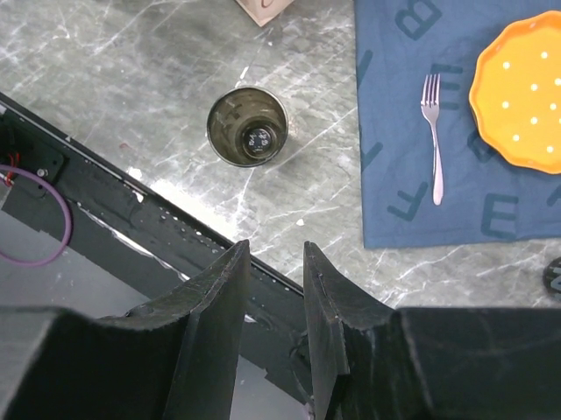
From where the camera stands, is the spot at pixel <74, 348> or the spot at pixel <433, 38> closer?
The spot at pixel <74, 348>
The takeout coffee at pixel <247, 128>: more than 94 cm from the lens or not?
No
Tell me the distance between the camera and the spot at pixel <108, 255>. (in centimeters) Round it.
48 cm
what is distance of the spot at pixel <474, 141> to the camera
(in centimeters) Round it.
44 cm
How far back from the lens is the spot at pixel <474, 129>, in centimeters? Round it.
44 cm
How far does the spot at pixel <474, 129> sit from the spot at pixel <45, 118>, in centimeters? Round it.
59 cm
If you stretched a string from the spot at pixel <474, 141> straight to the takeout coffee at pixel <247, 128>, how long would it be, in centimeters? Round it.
30 cm
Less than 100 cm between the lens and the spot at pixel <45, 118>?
Yes
